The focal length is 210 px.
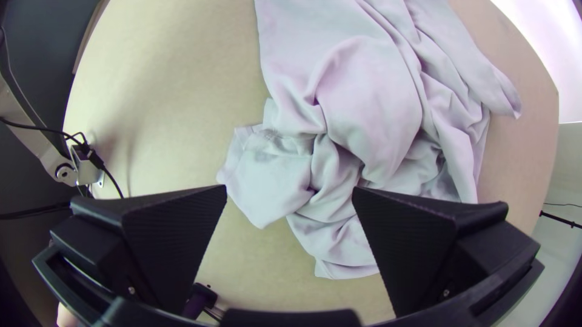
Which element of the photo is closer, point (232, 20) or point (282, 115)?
point (282, 115)

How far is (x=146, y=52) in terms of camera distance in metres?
0.27

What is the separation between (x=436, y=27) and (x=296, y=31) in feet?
0.64

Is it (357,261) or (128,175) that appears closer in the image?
(357,261)

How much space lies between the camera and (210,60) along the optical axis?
0.26m

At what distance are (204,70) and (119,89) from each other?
0.661 feet

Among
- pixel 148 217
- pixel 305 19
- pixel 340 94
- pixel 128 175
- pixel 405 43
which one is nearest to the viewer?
pixel 148 217

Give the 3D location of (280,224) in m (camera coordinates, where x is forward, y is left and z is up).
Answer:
(0.242, 0.011, -0.108)

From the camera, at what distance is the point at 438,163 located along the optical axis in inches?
7.81

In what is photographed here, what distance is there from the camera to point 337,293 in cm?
23.1

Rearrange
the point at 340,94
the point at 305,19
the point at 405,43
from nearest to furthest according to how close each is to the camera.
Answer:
the point at 340,94 → the point at 405,43 → the point at 305,19

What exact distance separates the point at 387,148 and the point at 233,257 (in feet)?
0.80

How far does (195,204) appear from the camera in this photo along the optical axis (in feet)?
0.25

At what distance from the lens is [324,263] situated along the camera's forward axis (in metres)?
0.21

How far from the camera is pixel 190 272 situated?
0.07 m

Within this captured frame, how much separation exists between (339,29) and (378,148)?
156 mm

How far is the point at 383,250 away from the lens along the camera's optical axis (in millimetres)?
74

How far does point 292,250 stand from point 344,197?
0.12 metres

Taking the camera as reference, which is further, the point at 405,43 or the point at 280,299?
the point at 280,299

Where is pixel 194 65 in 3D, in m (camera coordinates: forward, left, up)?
(0.260, 0.134, 0.102)

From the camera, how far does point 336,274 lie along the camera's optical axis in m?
0.21

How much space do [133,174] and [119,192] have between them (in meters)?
0.07

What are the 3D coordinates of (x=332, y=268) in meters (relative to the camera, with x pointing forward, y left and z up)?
(0.210, -0.051, -0.156)
